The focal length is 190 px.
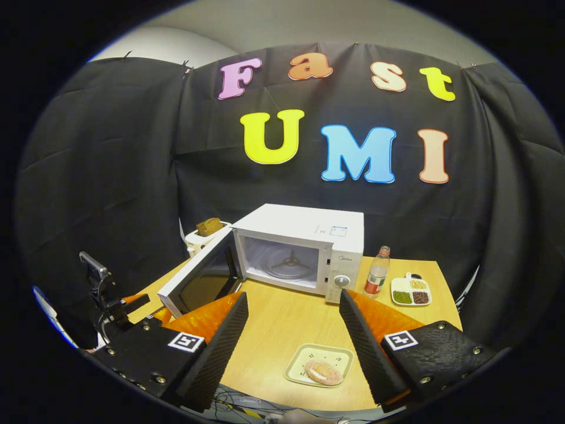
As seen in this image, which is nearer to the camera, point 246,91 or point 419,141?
point 419,141

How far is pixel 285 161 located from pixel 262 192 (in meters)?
0.21

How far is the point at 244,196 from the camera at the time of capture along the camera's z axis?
39.25 inches

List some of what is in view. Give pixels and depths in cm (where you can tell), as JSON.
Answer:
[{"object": "microwave", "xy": [321, 235], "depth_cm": 51.3}, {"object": "food", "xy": [323, 372]}]

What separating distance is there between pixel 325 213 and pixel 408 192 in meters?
0.44

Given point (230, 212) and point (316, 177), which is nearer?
point (316, 177)

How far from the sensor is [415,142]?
2.136 feet

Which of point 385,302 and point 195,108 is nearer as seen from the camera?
point 385,302

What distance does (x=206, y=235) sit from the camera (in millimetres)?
713

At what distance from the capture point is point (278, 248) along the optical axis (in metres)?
0.66

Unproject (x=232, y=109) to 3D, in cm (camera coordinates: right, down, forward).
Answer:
(-27.8, -62.8, 85.6)

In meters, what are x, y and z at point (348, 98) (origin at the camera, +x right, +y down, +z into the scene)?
(0.298, -0.613, 0.693)

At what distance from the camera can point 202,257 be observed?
437mm

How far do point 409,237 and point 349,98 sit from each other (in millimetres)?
820

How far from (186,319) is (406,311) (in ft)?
2.05

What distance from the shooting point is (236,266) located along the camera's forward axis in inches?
23.62

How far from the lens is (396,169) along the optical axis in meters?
0.73

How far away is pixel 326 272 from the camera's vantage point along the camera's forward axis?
1.673 feet
